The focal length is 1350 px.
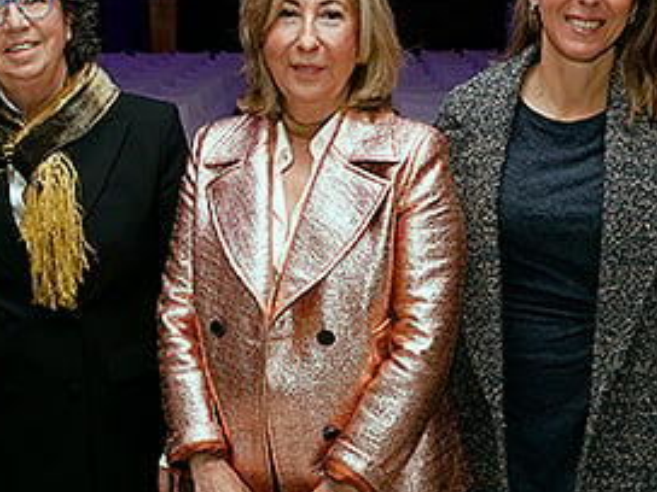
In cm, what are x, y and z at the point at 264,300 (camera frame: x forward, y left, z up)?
(203, 10, -8)

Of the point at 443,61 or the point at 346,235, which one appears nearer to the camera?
the point at 346,235

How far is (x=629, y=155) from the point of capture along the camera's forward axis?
2.13 meters

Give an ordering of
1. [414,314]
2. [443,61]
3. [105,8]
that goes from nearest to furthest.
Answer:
[414,314], [443,61], [105,8]

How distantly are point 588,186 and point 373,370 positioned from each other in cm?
46

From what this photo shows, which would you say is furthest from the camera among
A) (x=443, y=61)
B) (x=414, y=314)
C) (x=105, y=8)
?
(x=105, y=8)

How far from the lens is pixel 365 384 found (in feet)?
6.65

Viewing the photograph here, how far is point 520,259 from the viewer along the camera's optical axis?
216 cm

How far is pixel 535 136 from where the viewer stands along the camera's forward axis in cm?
222

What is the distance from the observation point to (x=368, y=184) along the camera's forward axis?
6.69ft

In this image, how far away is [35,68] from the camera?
7.34ft

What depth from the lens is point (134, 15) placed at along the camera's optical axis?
78.3 feet

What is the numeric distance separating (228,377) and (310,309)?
18cm

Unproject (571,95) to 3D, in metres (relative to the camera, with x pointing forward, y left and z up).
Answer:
(2.21, -0.40, 0.25)

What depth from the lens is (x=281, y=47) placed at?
6.74ft

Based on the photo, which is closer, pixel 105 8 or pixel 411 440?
pixel 411 440

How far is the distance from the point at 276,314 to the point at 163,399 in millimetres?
299

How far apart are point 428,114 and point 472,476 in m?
4.74

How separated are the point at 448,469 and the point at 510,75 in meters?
0.67

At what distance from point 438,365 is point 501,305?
0.19 m

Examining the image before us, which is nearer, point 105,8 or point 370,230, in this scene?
point 370,230

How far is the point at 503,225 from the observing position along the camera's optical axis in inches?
84.6

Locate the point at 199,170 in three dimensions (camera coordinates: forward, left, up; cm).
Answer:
(215, 21, 12)
